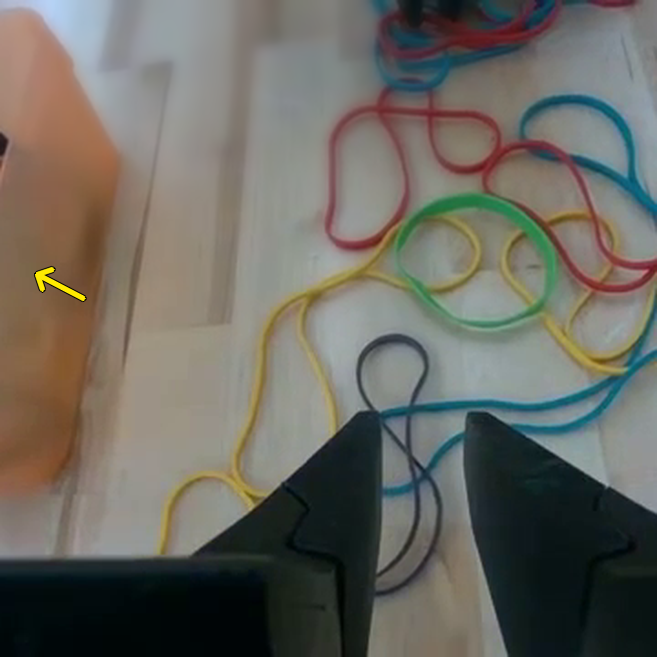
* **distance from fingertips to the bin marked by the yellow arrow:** 0.169 m
